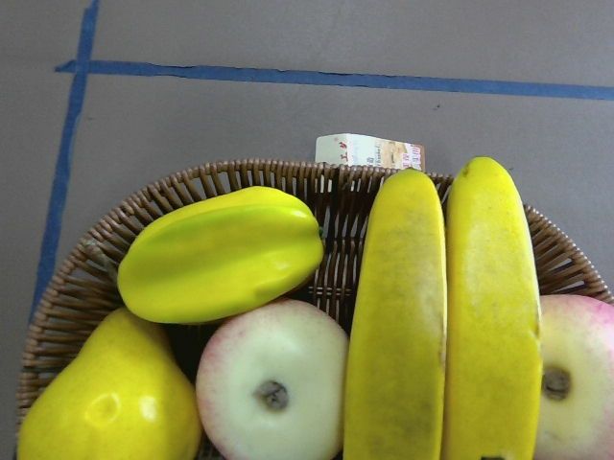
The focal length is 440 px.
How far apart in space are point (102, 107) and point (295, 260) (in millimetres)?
181

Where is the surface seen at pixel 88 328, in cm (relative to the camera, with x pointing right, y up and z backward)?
(-11.7, -5.3, -23.7)

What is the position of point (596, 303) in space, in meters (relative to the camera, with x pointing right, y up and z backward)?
(0.133, -0.035, -0.205)

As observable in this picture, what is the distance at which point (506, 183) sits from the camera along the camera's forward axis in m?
0.19

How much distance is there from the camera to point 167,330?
8.80 inches

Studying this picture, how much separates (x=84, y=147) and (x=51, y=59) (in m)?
0.07

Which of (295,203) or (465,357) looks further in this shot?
(295,203)

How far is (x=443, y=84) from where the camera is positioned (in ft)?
1.02

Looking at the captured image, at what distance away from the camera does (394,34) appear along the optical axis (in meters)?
0.32

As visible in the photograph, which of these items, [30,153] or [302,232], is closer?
[302,232]

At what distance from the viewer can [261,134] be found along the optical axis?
296mm

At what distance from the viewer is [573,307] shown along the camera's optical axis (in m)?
0.20

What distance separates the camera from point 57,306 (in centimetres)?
22.7

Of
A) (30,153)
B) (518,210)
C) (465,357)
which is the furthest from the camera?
(30,153)

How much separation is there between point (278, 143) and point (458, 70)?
5.42 inches

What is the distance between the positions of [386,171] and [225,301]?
0.370 feet

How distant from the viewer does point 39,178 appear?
283 mm

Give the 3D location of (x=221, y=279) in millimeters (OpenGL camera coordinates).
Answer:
(-40, -24, -205)

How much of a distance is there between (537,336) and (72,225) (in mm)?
262

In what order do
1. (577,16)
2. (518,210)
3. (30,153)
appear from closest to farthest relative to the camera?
(518,210) < (30,153) < (577,16)

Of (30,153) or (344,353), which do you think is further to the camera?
(30,153)

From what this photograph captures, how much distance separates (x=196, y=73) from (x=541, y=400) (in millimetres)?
276

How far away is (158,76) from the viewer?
301 millimetres
